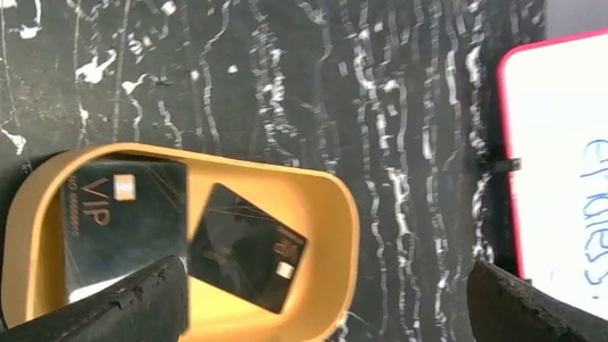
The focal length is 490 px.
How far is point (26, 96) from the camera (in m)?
0.208
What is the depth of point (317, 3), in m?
0.339
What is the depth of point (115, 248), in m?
0.215
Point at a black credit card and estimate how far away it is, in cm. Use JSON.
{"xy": [246, 248], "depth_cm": 29.5}
